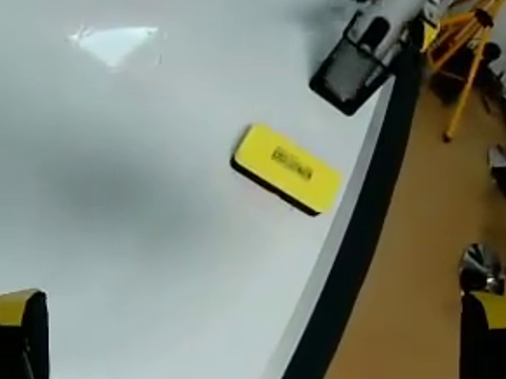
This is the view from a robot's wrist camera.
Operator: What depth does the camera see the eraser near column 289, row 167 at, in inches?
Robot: It's 14.4 in away.
